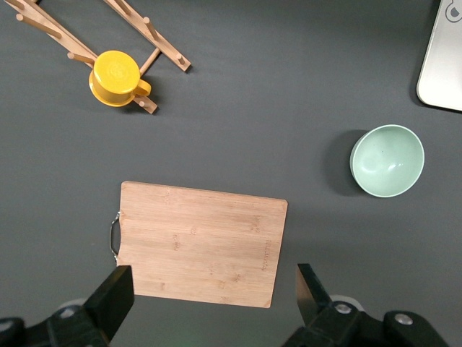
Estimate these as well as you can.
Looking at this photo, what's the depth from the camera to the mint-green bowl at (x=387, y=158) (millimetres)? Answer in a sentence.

From where the picture was taken, the mint-green bowl at (x=387, y=158) is about 557 millimetres away.

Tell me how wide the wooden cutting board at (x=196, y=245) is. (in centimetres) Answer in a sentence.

The true width of the wooden cutting board at (x=196, y=245) is 32.5 centimetres.

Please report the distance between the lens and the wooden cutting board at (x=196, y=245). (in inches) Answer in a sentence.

Looking through the camera, the wooden cutting board at (x=196, y=245) is about 22.6 inches away.

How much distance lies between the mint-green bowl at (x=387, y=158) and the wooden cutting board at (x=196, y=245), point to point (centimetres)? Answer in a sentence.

The Euclidean distance from the mint-green bowl at (x=387, y=158) to the wooden cutting board at (x=196, y=245) measures 42.2 centimetres.

